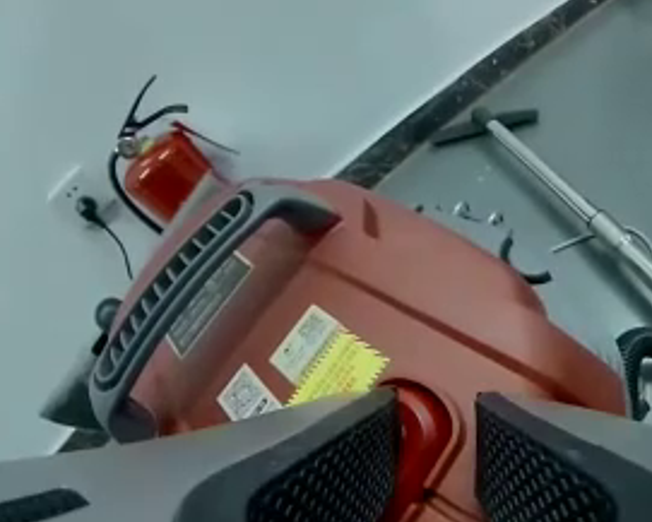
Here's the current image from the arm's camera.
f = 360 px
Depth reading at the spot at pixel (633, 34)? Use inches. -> 26.5
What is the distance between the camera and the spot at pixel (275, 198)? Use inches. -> 6.1
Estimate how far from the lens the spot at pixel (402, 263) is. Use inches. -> 6.2
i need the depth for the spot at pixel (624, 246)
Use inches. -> 16.2
